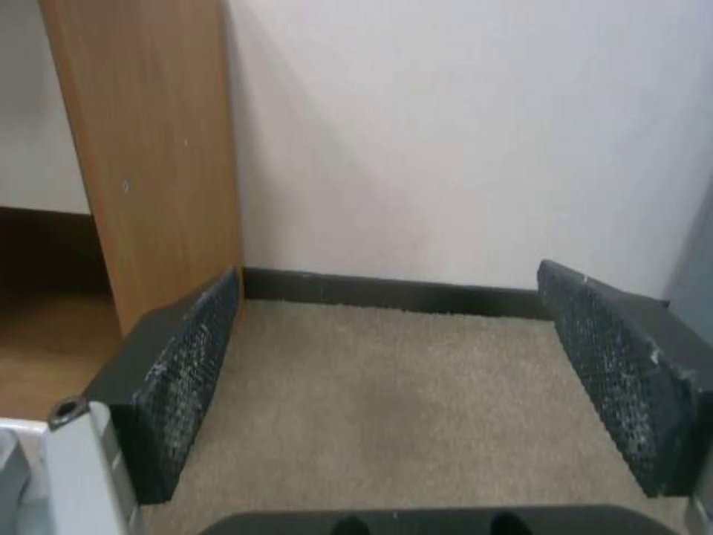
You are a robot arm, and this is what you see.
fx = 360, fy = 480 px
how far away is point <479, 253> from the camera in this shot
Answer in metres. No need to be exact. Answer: Maybe 0.70 metres.
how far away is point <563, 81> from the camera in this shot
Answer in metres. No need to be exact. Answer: Maybe 0.57 metres.
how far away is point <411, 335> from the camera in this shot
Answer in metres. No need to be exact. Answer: Maybe 0.72 metres.
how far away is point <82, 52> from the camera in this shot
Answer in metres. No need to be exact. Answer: Maybe 0.29 metres.
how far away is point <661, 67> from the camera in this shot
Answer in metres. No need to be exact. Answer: Maybe 0.56 metres.
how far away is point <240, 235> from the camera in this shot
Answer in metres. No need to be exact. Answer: Maybe 0.69 metres.
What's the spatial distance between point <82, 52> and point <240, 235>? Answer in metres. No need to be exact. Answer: It's about 0.40 metres.
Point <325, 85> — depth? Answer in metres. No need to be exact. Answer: Its depth is about 0.59 metres.
